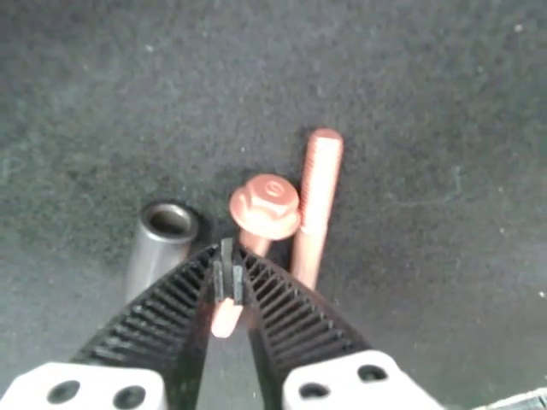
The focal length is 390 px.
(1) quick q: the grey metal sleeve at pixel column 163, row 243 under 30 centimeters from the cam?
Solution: yes
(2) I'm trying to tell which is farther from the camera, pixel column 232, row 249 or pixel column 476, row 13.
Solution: pixel column 232, row 249
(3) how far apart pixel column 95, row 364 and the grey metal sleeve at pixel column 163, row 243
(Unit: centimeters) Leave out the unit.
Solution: 4.8
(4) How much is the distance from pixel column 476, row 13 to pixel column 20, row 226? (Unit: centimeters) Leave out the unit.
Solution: 15.4
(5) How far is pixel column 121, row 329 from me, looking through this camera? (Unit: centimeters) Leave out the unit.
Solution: 8.7
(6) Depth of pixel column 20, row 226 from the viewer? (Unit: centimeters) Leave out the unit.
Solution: 13.4
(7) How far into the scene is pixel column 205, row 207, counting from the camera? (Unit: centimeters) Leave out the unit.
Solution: 13.2
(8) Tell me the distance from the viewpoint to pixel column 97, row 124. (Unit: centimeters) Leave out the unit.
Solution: 11.4
